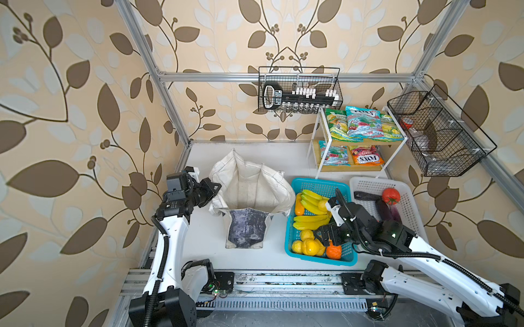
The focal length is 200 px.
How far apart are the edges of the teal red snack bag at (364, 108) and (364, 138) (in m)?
0.15
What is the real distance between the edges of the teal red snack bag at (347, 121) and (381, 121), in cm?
13.6
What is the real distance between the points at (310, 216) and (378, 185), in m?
0.36
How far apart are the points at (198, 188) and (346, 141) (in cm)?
56.7
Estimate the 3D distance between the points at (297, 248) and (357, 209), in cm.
35.6
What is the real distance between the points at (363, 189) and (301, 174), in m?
0.31
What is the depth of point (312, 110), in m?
0.90
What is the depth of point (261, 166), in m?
0.79
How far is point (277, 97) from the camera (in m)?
0.85
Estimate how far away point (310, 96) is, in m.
0.84
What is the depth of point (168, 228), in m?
0.49
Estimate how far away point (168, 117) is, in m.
1.08
